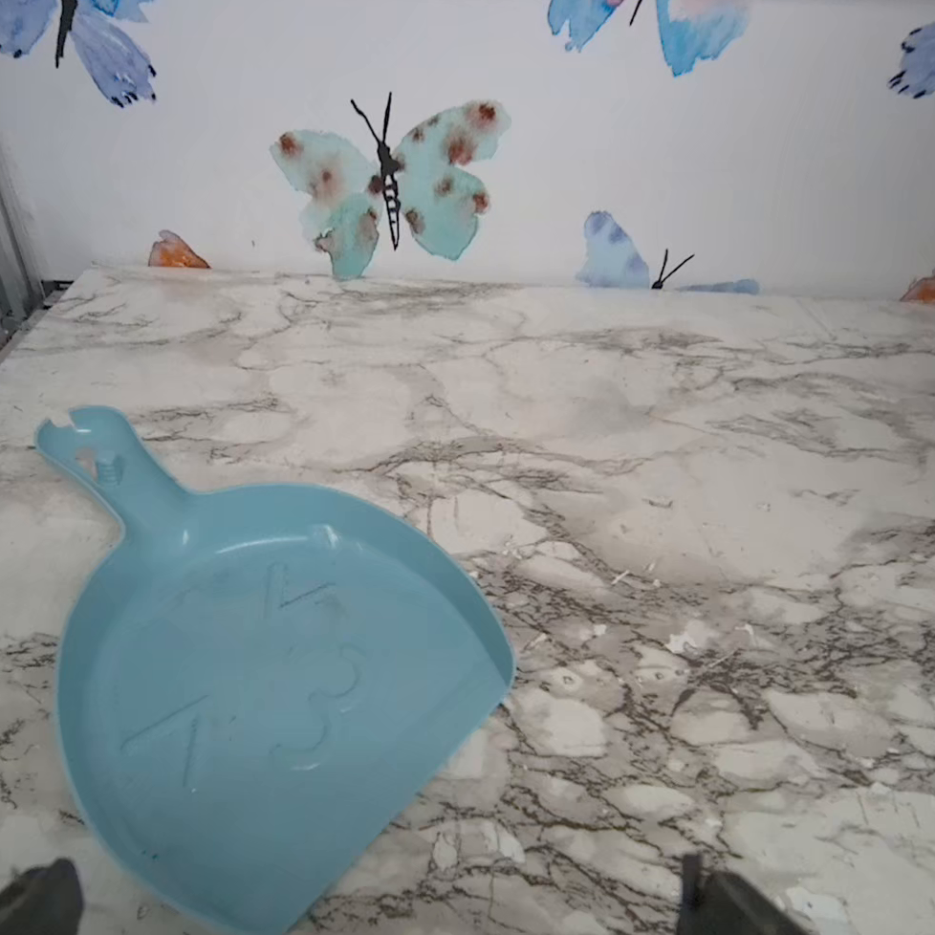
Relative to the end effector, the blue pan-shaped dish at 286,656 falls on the left.
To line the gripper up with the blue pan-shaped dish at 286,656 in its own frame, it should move 3.1 centimetres left and 5.2 centimetres down.
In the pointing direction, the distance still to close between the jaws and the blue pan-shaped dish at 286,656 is 12.2 centimetres.
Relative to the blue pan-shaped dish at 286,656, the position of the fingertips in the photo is lower.
